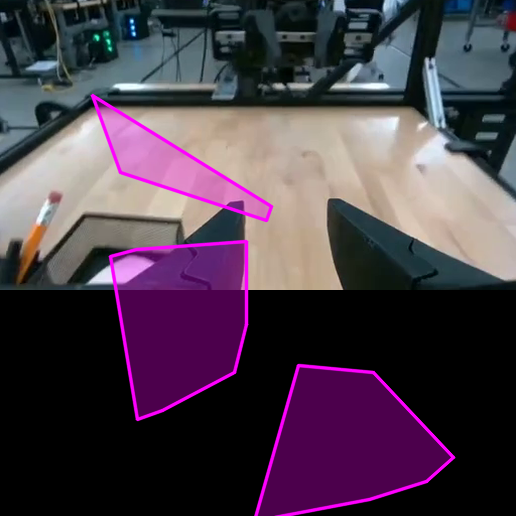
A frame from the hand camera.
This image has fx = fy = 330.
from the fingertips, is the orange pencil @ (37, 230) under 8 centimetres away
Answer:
No.
